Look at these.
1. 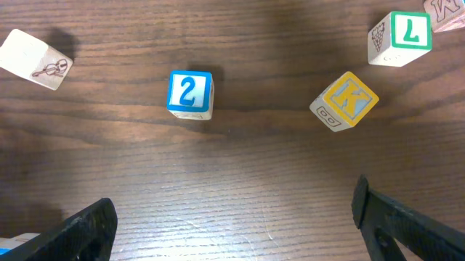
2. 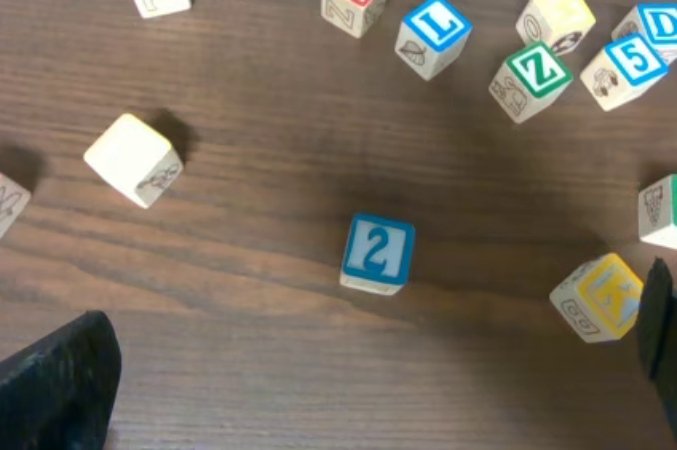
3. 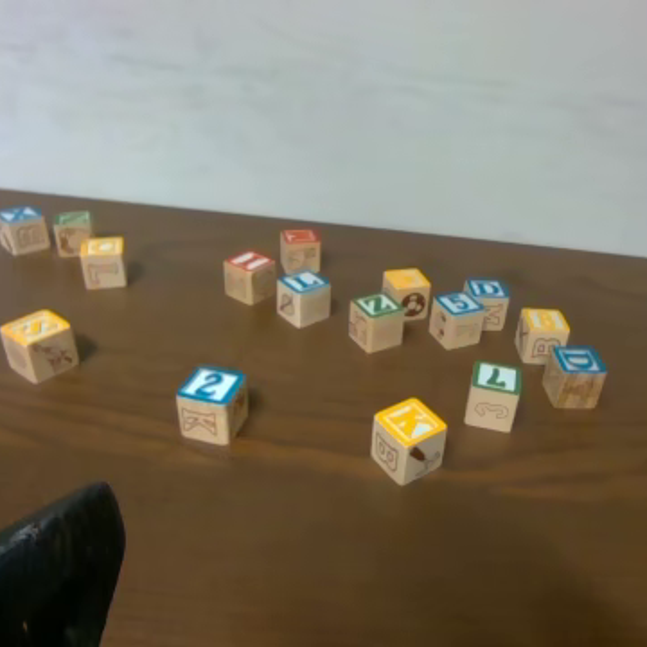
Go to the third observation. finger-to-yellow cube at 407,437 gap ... 21.8 centimetres
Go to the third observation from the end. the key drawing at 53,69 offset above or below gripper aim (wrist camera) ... Up by 3.8 centimetres
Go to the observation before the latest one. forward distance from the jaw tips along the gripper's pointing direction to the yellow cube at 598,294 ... 12.4 centimetres
